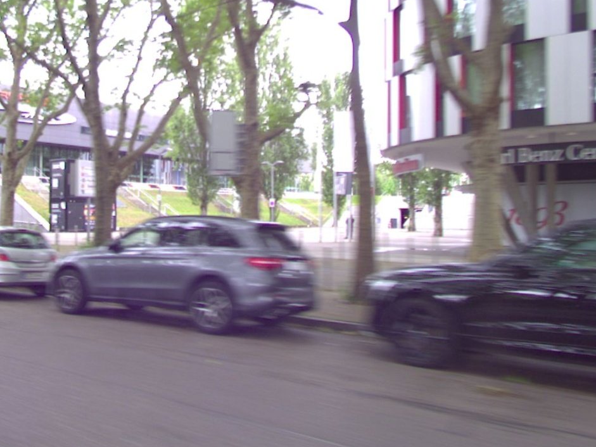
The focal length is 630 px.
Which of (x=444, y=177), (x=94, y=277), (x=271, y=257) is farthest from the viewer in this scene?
(x=444, y=177)

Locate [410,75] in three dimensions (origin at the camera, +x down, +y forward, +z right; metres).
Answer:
(-6.41, 29.27, 4.76)

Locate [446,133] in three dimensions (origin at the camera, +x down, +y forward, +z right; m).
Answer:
(-3.48, 26.45, 5.65)

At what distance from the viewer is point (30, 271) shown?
11620mm

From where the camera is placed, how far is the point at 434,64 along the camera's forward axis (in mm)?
16649

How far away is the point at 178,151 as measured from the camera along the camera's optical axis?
166 feet

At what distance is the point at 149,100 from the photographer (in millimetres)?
26495

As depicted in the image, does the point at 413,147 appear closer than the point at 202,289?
No

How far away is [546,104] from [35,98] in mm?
29464

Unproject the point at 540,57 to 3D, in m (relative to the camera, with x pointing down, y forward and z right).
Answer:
(-5.78, 24.43, 8.38)

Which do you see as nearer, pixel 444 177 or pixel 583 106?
pixel 583 106

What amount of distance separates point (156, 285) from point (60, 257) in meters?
2.22

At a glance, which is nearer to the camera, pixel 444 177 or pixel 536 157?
pixel 536 157

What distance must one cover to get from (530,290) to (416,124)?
21.6 metres

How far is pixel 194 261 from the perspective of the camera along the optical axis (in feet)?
29.0

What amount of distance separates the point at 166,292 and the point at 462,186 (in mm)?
30956

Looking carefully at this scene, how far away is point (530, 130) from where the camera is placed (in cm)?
2454

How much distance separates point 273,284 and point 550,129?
1850 cm

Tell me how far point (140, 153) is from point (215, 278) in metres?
17.7

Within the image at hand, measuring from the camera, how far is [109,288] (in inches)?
376

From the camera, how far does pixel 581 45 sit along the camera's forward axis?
76.3 feet

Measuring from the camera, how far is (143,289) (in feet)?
30.2

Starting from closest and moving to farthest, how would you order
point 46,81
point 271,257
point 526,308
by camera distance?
point 526,308, point 271,257, point 46,81
